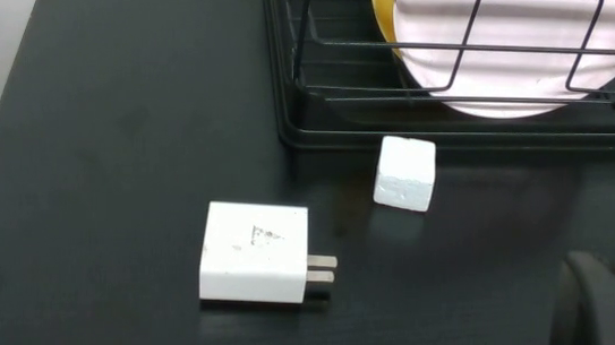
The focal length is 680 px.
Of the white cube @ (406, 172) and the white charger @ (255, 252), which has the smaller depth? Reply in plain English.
Weighing the white cube @ (406, 172) against the white charger @ (255, 252) for camera distance, the nearer is the white charger.
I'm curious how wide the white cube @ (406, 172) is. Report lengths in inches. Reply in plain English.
To grasp the white cube @ (406, 172), the gripper must open about 1.3in.
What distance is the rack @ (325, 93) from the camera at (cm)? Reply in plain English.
The camera sees the rack @ (325, 93) at a depth of 48.6cm.
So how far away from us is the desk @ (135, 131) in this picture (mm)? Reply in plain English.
The z-distance from the camera to the desk @ (135, 131) is 448mm.
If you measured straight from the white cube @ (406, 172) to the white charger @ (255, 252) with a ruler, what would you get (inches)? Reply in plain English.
The white cube @ (406, 172) and the white charger @ (255, 252) are 4.5in apart.
